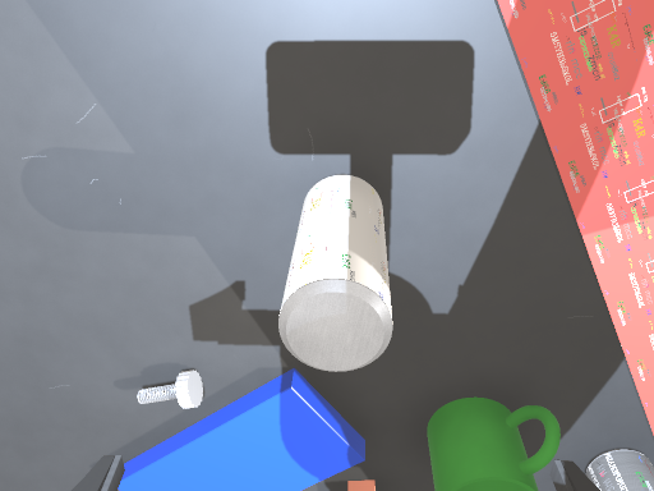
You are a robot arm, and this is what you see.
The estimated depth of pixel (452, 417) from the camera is 43.2cm.
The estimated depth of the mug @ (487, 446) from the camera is 39.9cm.
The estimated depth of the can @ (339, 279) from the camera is 24.3cm.
